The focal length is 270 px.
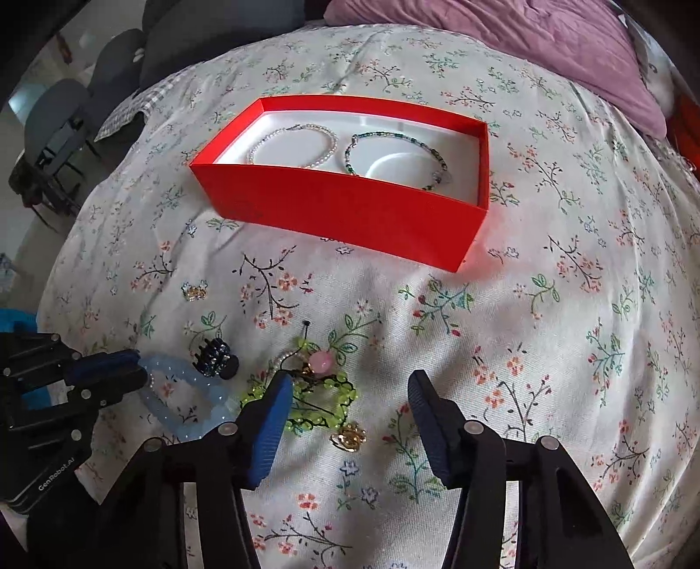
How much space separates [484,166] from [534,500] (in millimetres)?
149

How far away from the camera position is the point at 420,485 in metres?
0.111

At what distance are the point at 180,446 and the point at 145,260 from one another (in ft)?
0.612

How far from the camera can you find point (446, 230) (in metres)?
0.124

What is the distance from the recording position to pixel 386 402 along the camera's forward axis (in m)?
0.132

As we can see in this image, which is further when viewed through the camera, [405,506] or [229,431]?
[405,506]

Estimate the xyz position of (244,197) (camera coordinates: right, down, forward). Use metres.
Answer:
(-0.068, -0.071, 0.153)

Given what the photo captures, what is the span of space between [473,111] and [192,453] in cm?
33.4

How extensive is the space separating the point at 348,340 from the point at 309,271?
47 mm

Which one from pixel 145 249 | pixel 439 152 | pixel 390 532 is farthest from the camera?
pixel 145 249

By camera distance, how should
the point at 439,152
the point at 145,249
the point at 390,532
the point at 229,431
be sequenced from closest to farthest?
1. the point at 229,431
2. the point at 390,532
3. the point at 439,152
4. the point at 145,249

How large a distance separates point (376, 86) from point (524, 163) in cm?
18.0

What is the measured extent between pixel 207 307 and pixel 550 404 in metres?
0.220

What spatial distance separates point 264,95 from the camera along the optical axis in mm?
251

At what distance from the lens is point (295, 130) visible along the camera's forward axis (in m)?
0.166

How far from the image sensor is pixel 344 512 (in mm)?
111

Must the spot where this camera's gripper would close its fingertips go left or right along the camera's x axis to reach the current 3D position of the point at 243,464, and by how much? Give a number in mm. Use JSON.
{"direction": "left", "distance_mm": 32}

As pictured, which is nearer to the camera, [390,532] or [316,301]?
[390,532]

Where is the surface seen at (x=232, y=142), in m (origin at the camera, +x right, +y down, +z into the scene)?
(-0.089, -0.123, 0.160)

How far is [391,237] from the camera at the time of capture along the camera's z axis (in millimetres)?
144

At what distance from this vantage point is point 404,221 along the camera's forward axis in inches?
5.08

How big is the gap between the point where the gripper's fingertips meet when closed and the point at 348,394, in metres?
0.011

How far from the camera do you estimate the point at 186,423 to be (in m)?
0.134

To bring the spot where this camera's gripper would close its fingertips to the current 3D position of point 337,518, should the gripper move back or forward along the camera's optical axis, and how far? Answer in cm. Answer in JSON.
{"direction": "back", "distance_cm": 1.9}

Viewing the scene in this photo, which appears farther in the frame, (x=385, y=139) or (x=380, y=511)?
(x=385, y=139)

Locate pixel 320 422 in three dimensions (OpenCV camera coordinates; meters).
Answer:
(-0.016, 0.059, 0.132)

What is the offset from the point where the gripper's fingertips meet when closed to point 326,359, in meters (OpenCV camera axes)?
(-0.015, -0.009, 0.013)
